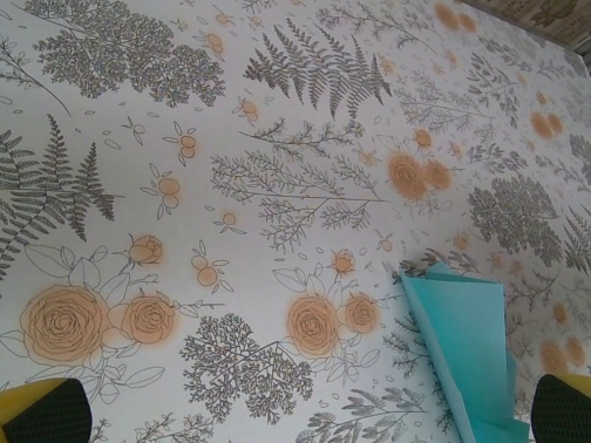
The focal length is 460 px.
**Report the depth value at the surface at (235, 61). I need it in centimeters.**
Around 35.3cm.

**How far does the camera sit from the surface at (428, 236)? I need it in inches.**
Around 15.4in.

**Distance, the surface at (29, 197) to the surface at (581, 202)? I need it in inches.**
Around 23.0in.

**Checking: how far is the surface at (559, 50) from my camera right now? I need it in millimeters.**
Around 701mm.

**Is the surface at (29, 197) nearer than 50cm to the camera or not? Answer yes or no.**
Yes.

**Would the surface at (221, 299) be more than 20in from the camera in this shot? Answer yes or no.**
No.

